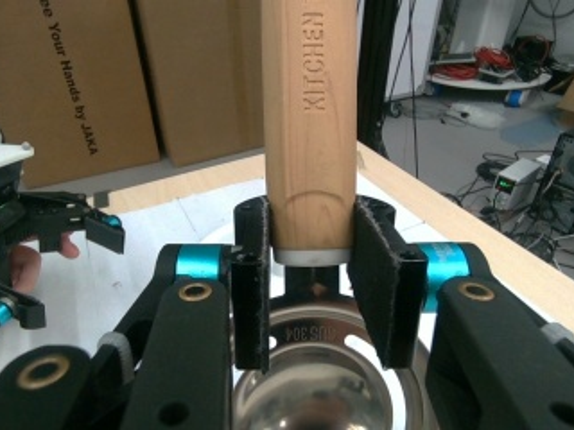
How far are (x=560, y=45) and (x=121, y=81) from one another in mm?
2892

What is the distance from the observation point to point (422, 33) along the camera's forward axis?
2.20 m

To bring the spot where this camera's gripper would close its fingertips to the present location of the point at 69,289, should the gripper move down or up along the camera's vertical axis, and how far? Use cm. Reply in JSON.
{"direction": "down", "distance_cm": 7.2}

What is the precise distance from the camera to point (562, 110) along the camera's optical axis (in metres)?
2.44

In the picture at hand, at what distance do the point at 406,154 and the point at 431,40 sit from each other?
776 mm

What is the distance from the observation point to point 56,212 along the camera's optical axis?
0.33m

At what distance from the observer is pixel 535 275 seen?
429mm

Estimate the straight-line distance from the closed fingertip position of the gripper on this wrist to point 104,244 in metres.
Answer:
0.28

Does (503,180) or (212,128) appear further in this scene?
(212,128)

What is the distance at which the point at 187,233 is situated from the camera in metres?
0.47

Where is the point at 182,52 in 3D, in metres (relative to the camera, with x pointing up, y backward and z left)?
(0.698, -1.652, 0.453)

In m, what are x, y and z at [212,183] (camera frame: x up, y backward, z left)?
(0.048, -0.595, 0.115)

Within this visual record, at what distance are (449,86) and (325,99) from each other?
3.00 metres

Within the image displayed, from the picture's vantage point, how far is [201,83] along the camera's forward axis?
1.76m

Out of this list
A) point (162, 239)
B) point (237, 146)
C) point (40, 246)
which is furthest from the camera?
point (237, 146)

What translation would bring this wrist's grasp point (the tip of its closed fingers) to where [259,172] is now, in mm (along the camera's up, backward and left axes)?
(73, -506, 49)

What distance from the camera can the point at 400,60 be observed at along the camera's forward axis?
2091mm

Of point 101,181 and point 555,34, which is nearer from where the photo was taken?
point 101,181

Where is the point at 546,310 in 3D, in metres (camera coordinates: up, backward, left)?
(-0.092, -0.382, -0.247)

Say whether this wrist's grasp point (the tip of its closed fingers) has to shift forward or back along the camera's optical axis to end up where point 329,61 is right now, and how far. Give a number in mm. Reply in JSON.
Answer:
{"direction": "back", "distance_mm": 18}

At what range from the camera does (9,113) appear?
154.7cm

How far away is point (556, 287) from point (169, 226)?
438mm

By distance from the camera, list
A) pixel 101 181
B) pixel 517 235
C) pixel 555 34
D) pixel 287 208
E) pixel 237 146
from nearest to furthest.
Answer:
1. pixel 287 208
2. pixel 517 235
3. pixel 101 181
4. pixel 237 146
5. pixel 555 34

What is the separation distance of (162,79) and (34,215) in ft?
4.97

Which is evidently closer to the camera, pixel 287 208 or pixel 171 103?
pixel 287 208

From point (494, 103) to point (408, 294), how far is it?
2.94 metres

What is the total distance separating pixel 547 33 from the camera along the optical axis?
280.0 cm
